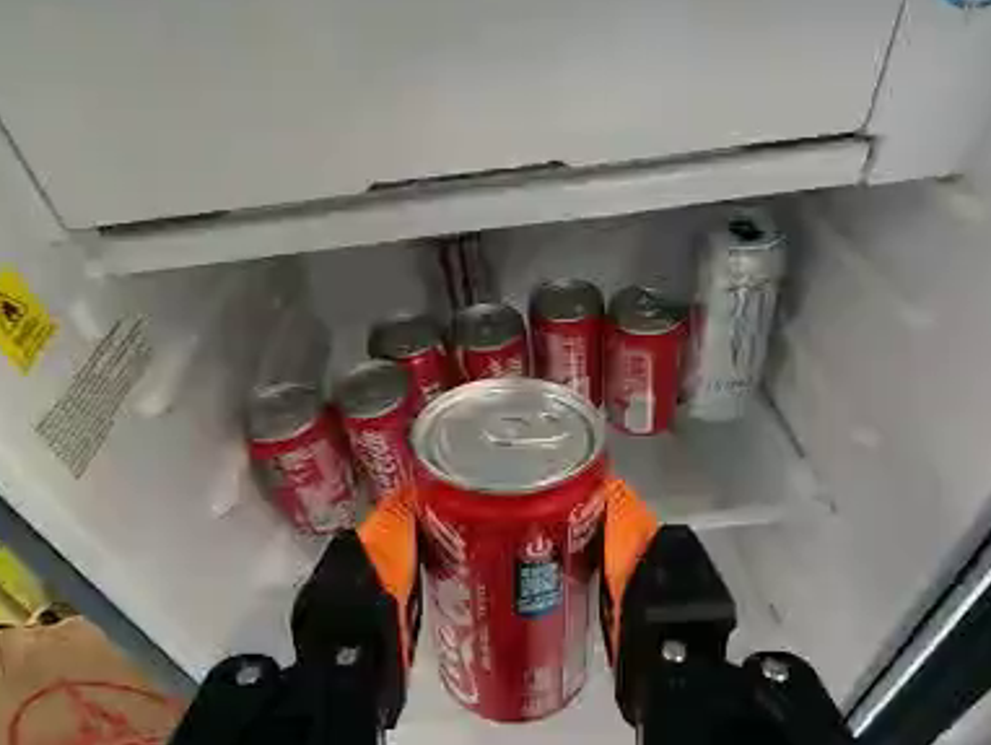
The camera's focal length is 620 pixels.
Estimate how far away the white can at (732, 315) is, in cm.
40.5
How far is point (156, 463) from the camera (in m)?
0.31
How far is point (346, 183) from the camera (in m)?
0.24
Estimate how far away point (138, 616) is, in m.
0.30
